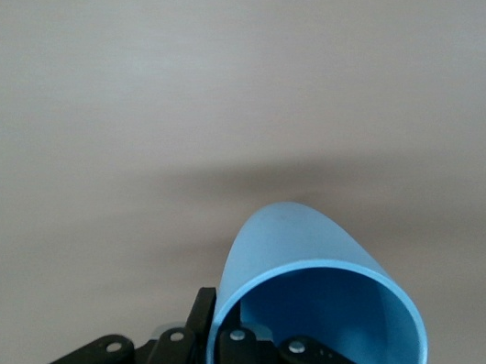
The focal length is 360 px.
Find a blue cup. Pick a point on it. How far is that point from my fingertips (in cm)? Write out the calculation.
Where the fingertips would meet: at (217, 308), depth ≈ 16.4 cm
Blue cup: at (301, 278), depth ≈ 24.7 cm
Ahead = object depth - fingertip depth = 24.7 - 16.4 = 8.3 cm
Right of the fingertips ≈ 5.3 cm
Down from the fingertips ≈ 1.0 cm
Distance = sqrt(ahead^2 + right^2 + down^2) = sqrt(8.3^2 + 5.3^2 + 1.0^2) = 9.9 cm
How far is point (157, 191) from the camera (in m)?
0.321
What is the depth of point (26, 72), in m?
0.294
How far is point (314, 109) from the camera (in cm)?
31.2
